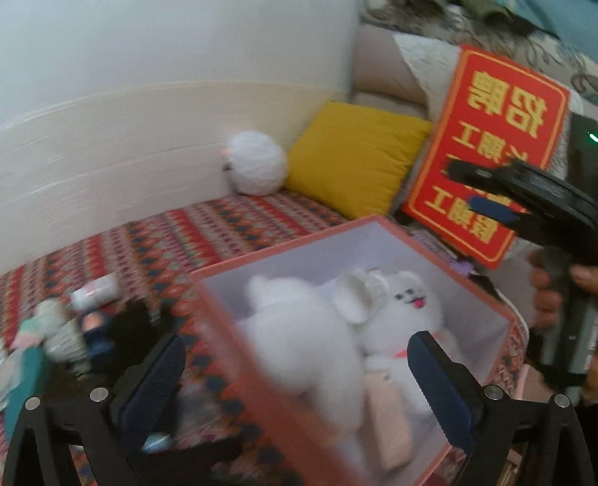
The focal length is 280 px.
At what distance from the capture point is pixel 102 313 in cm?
35.5

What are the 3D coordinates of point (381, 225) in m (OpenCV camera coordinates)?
(0.146, -0.044, 0.466)

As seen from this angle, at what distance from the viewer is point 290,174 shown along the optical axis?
77.2cm

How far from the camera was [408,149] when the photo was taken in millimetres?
657

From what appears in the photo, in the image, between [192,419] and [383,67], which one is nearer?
[192,419]

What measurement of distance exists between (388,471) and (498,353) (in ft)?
0.644

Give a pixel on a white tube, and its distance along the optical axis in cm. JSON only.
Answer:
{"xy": [95, 292], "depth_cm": 34.5}

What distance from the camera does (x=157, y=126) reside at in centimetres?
54.0

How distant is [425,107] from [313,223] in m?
0.481

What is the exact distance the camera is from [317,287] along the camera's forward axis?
1.493ft

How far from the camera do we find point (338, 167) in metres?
0.706

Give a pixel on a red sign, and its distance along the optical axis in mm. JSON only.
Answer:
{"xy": [493, 150], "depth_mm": 501}

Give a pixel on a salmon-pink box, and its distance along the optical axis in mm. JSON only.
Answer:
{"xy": [374, 247], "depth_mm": 487}

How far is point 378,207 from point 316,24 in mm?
609

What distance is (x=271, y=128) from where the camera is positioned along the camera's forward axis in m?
0.758

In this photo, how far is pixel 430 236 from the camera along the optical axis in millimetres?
663

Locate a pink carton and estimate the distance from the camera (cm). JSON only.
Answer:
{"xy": [385, 423], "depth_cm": 24.5}

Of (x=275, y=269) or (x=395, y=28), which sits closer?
(x=275, y=269)

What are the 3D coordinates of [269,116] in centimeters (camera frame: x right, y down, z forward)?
(-8.1, -38.9, 73.2)

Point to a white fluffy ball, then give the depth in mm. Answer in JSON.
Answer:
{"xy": [258, 168], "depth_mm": 678}

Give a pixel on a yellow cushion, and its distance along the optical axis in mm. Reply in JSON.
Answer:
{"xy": [355, 157], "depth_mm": 690}

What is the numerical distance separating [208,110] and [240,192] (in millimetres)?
239

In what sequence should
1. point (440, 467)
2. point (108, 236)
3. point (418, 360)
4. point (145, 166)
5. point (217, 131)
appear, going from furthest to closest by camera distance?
1. point (217, 131)
2. point (145, 166)
3. point (108, 236)
4. point (440, 467)
5. point (418, 360)
